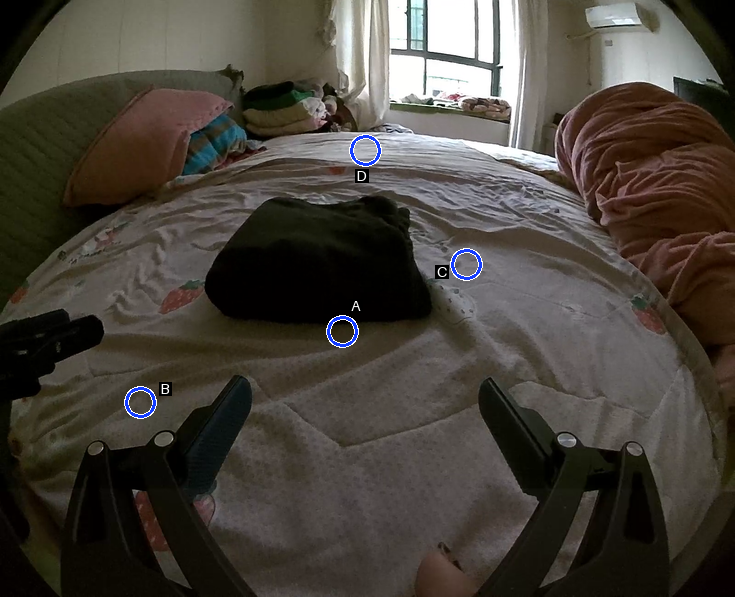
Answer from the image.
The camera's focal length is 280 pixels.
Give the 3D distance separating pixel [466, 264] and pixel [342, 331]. about 18.0 cm
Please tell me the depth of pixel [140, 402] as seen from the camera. about 15.5 cm
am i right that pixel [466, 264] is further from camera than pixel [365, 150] no
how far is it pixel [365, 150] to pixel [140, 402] about 107.3 cm
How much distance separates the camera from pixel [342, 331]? about 22.4 cm
